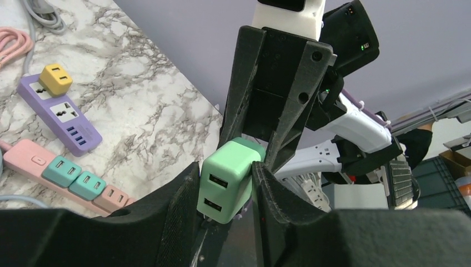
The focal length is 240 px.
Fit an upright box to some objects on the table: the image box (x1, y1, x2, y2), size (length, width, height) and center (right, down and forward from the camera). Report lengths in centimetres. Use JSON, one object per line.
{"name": "purple power strip", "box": [17, 75, 103, 157], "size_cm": [15.9, 5.0, 3.1], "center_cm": [-32.0, -2.9, 43.9]}

